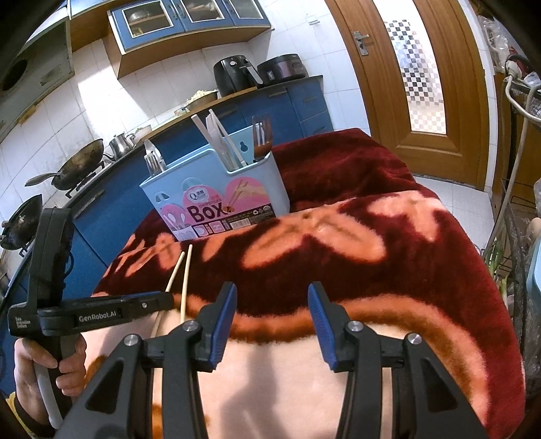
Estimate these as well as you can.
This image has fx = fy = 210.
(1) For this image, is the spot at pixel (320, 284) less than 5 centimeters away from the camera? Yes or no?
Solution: no
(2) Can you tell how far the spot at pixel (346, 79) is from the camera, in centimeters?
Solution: 102.4 centimeters
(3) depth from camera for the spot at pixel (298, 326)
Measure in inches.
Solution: 5.3 inches
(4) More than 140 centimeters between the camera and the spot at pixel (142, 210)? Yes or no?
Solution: no
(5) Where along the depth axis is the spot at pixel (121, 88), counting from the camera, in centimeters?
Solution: 74.4 centimeters
